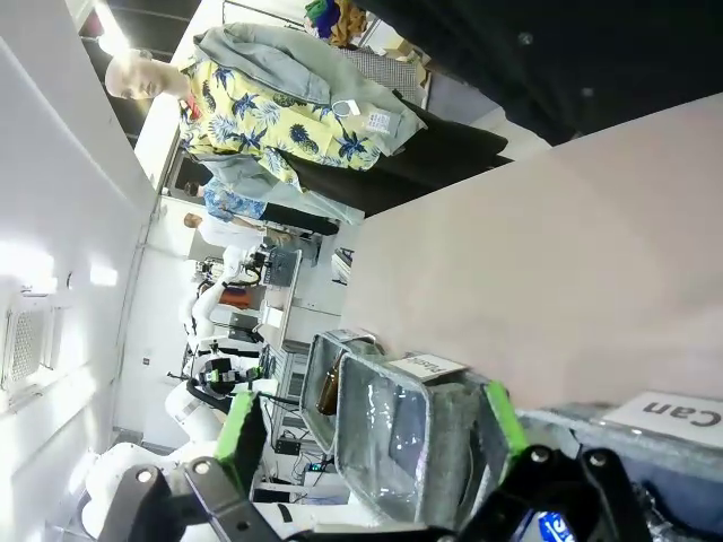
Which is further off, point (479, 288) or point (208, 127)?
Point (208, 127)
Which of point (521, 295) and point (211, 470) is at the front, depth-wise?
Point (211, 470)
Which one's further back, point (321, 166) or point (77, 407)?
Point (77, 407)
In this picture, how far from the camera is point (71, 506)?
307.5 centimetres
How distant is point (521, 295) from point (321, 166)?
76.2 centimetres
